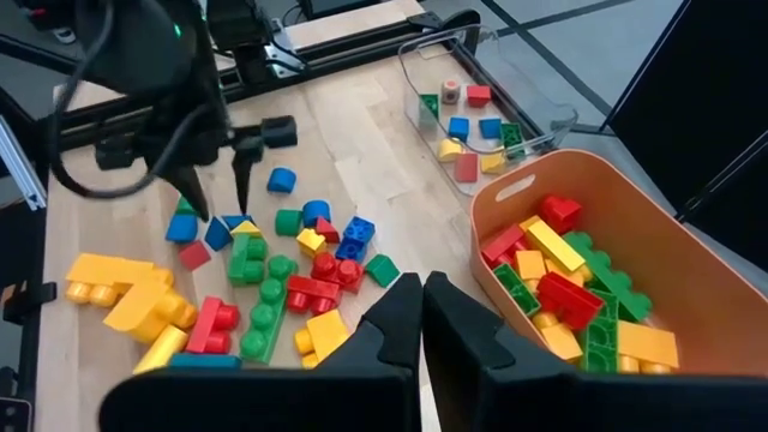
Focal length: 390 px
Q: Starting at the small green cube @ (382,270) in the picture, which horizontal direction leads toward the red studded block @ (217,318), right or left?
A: left
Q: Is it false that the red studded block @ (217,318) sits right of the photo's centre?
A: yes
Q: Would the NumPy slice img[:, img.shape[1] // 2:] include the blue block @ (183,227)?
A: no
